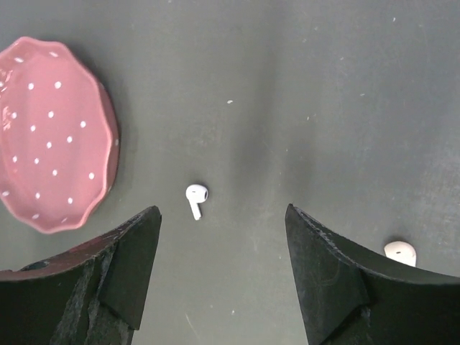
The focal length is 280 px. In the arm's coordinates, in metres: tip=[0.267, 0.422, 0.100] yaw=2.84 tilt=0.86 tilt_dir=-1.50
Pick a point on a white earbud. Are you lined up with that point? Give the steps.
White earbud: at (398, 251)
Where the gripper would land if it went straight down: (265, 191)
Offset right in the picture ≈ 0.095 m
Offset up in the picture ≈ -0.033 m
Picture right, in the arm's axes = (cos(yaw), sin(yaw)) = (cos(2.84), sin(2.84)) = (-0.955, 0.297)
Picture up, in the arm's axes = (-sin(yaw), cos(yaw)) = (-0.297, -0.955)
Move = offset right × picture right + offset up × picture up = 0.095 × (-0.955, 0.297) + (-0.033) × (-0.297, -0.955) = (-0.081, 0.060) m
Target = tip + move = (0.267, 0.422) + (-0.081, 0.060) = (0.186, 0.482) m
Distance to move = √((-0.081)² + 0.060²) = 0.101 m
Lined up (within 0.02 m)? 0.101 ≥ 0.02, so no
